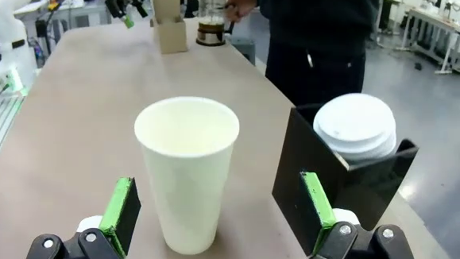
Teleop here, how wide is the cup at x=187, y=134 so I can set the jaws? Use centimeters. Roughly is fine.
7 centimetres
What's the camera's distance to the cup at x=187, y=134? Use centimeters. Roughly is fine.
28 centimetres
